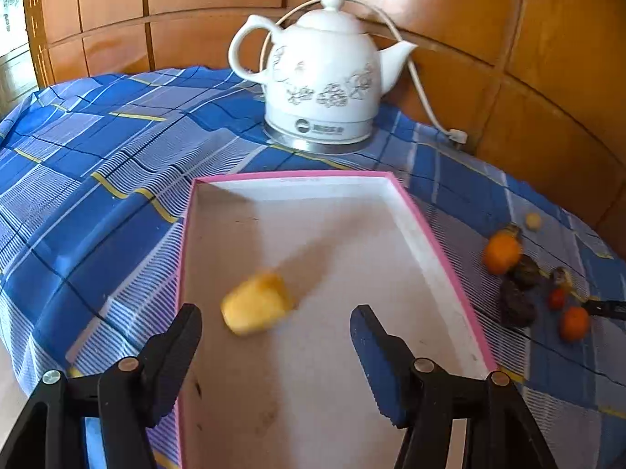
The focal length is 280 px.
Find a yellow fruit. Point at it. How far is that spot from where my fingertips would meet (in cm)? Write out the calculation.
Where the fingertips would meet: at (275, 307), depth: about 13.1 cm
Yellow fruit: at (260, 302), depth: about 15.8 cm
Forward = object depth - fingertip depth = 15.8 - 13.1 = 2.7 cm
Right of the fingertips: about -0.8 cm
Down from the fingertips: about 0.4 cm
Straight-line distance = sqrt(forward^2 + right^2 + down^2) = sqrt(2.7^2 + (-0.8)^2 + 0.4^2) = 2.8 cm
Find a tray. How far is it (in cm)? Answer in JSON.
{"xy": [281, 423], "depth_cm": 13.4}
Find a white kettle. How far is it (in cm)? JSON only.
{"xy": [326, 77], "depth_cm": 26.3}
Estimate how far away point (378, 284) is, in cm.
20.2
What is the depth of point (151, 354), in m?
0.076
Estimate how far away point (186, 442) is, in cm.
10.6
